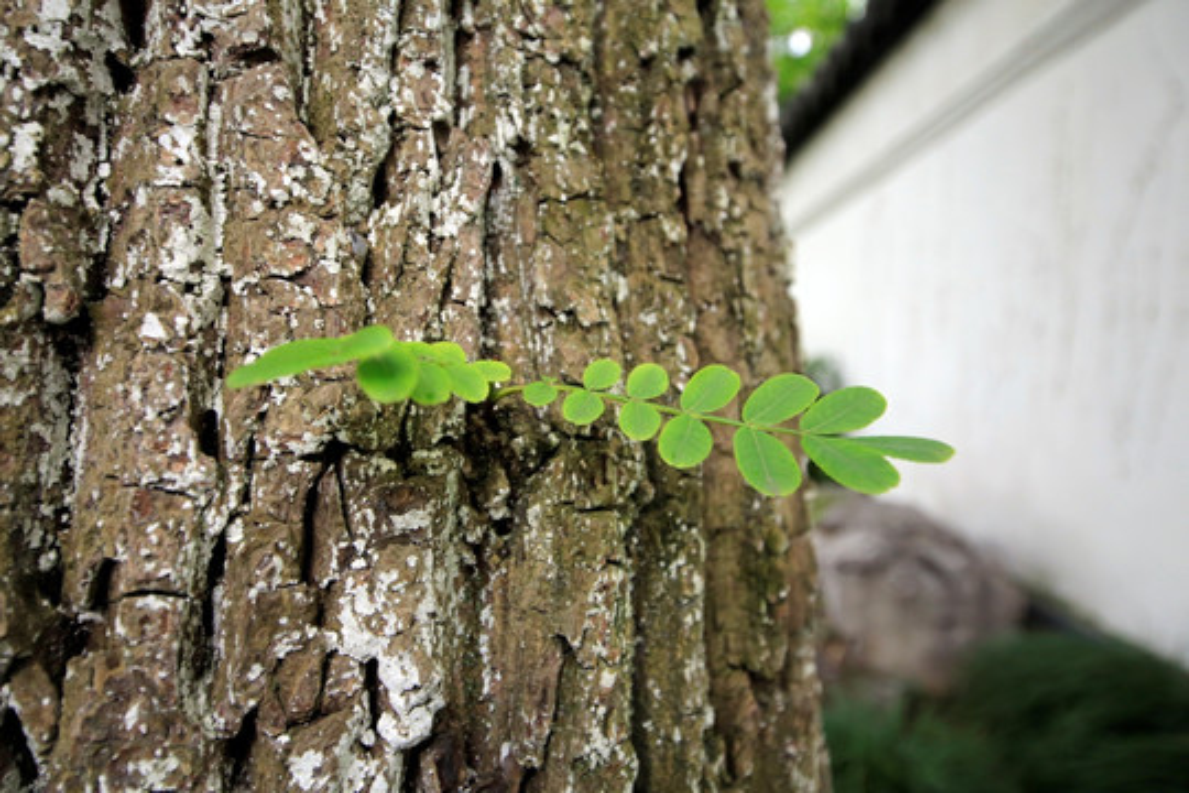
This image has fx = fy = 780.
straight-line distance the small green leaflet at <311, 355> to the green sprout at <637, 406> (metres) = 0.07
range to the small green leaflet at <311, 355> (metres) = 0.14
